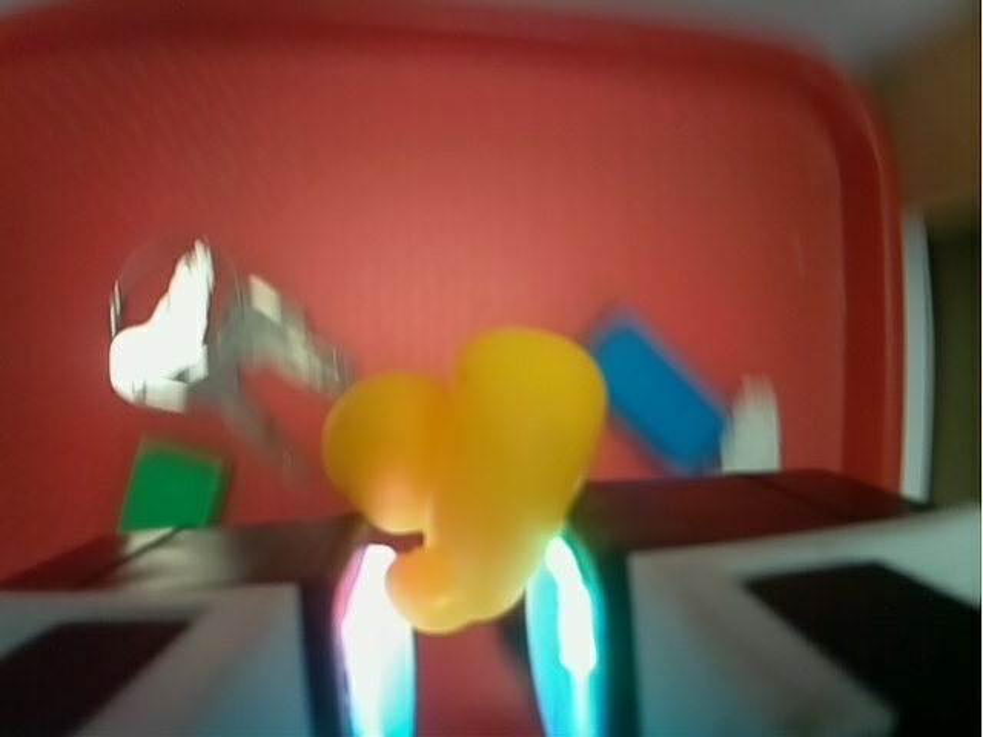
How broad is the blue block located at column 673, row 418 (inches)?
About 1.3in.

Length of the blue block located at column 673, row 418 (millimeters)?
About 72mm.

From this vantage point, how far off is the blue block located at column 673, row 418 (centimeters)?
About 20.5cm.

